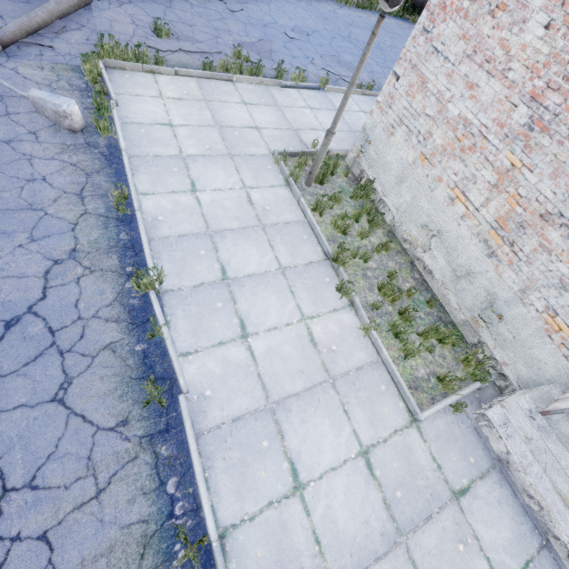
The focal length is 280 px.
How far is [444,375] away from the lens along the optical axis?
4.55 m

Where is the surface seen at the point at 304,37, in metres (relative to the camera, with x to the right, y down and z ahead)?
(0.76, -9.40, 10.84)

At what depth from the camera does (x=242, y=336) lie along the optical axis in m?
4.19

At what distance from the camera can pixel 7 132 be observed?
4848 millimetres

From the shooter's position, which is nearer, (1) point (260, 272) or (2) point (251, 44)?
(1) point (260, 272)

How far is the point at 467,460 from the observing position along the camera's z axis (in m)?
4.19

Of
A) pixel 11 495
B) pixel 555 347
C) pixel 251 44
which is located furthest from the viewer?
pixel 251 44

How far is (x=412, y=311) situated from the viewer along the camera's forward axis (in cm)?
491

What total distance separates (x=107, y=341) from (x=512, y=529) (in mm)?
5992

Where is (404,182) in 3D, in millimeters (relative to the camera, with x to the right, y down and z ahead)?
(2501, -2113, 5906)

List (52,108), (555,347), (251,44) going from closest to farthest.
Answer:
1. (555,347)
2. (52,108)
3. (251,44)

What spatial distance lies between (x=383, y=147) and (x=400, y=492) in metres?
6.26

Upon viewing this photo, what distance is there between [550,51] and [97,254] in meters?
6.68

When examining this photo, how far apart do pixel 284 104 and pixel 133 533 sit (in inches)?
361

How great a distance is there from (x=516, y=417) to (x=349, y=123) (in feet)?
26.6

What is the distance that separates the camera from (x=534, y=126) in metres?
3.91

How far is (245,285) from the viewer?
4.64 meters

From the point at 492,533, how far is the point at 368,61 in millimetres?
14531

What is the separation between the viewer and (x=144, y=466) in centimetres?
313

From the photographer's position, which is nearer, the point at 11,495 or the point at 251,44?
the point at 11,495

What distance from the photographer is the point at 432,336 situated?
498 cm

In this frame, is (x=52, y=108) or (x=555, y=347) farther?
(x=52, y=108)

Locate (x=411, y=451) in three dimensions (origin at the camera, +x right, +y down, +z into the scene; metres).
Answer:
(1.80, 2.36, 4.04)
